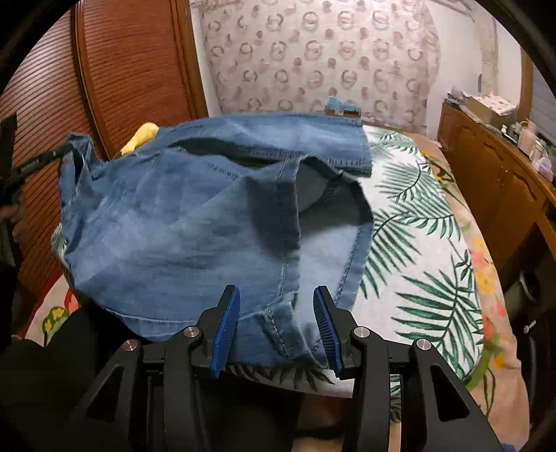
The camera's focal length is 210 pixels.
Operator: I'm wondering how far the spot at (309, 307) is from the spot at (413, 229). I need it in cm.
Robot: About 12.1 centimeters.
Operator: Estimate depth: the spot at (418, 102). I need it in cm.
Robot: About 131.9 centimeters.
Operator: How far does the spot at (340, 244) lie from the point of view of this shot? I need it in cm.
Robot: About 15.9 centimeters.
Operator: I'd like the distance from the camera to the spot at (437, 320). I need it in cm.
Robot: About 10.6 centimeters.
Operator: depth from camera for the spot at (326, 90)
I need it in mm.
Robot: About 1592 millimeters.
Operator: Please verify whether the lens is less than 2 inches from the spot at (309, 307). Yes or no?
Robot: No.
